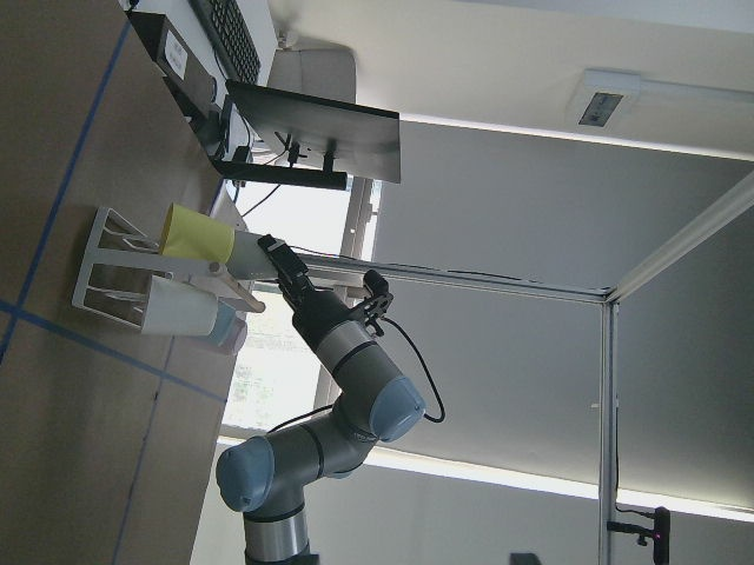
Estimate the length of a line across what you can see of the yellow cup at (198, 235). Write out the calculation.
Physical size ≈ 8.7 cm
Edge pixels: (164, 228), (233, 242)
Size in pixels = √((233 − 164)² + (242 − 228)²) = 70 px
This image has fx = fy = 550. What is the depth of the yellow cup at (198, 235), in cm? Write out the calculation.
Distance = focal length × physical size / size in pixels = 550 × 8.7 / 70 = 68.4 cm
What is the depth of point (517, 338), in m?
2.547
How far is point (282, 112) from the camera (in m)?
1.034
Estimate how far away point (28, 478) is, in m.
0.625
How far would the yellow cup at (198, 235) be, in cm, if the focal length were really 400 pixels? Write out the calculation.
Distance = focal length × physical size / size in pixels = 400 × 8.7 / 70 = 49.7 cm
